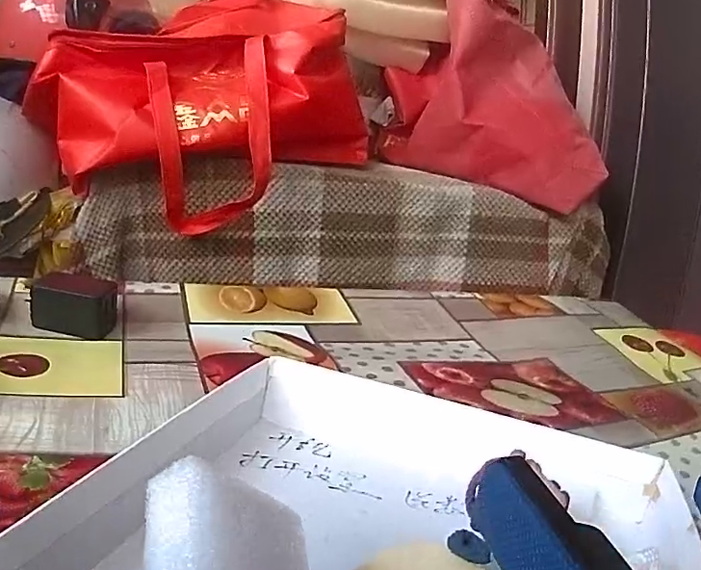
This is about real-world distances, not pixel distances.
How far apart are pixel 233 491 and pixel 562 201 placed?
0.696 metres

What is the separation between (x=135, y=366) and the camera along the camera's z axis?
15.43 inches

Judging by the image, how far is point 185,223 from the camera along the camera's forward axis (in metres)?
0.658

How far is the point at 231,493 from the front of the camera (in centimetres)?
15.7

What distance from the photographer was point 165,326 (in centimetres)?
47.6

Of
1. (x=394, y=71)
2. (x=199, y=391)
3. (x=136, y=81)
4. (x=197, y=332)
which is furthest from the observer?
(x=394, y=71)

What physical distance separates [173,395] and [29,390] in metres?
0.094

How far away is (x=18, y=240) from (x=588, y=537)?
73.1 centimetres

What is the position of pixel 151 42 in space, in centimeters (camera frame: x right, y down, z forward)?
(-22.1, -28.6, 62.3)

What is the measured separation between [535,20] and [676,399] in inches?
31.23

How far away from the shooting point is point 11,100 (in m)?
0.671

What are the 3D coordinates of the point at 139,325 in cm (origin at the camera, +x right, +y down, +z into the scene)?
(-17.3, 3.4, 46.7)

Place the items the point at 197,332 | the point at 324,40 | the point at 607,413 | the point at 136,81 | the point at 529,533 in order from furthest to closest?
the point at 324,40 → the point at 136,81 → the point at 197,332 → the point at 607,413 → the point at 529,533

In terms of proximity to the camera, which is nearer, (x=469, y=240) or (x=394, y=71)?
(x=469, y=240)

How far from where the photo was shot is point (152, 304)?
50.7cm

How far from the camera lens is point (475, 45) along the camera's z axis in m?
0.722

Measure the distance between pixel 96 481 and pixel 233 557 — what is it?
9.2 cm

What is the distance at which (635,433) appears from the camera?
406 millimetres

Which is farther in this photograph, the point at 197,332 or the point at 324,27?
the point at 324,27

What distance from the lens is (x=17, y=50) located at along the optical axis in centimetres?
64.8

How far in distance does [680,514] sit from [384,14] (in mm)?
717

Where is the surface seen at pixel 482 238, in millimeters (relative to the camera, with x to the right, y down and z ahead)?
(175, -61, 768)

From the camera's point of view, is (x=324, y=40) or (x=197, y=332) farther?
(x=324, y=40)
